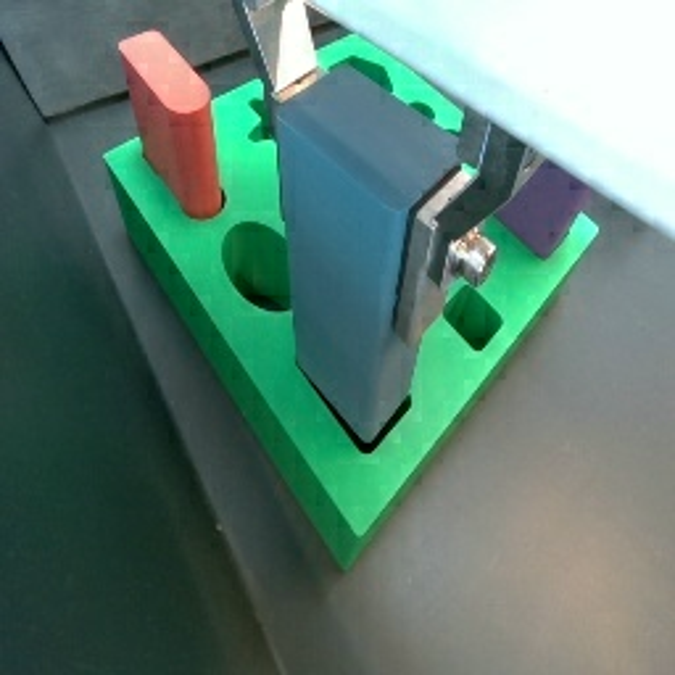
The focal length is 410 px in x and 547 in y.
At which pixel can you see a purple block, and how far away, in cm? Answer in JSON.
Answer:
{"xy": [547, 204], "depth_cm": 23.5}

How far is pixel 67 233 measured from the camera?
0.239 meters

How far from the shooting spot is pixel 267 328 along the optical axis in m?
0.210

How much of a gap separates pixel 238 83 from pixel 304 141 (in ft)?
1.024

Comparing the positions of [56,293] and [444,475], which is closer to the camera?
[56,293]

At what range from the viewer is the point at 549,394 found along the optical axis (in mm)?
270

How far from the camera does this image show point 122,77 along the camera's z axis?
357 mm

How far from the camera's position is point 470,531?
22.6cm

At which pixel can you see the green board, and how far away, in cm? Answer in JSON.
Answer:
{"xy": [291, 436], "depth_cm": 18.6}

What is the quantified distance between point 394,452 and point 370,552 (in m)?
0.054

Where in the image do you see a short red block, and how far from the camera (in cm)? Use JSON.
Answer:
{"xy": [170, 119], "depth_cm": 20.1}

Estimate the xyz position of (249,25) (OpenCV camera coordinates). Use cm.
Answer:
(-2.4, -7.1, 12.3)

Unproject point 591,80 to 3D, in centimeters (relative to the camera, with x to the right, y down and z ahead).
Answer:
(3.9, -2.9, 6.1)

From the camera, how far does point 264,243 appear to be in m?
0.249

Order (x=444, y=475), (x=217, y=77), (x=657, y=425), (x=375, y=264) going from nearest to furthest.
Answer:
(x=375, y=264)
(x=444, y=475)
(x=657, y=425)
(x=217, y=77)

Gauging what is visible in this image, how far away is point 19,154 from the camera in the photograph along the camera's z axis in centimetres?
23.2

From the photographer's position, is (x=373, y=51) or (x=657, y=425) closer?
(x=657, y=425)

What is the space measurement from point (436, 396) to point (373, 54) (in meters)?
0.246

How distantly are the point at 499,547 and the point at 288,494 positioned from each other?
0.384 ft

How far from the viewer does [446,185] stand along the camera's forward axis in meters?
0.115
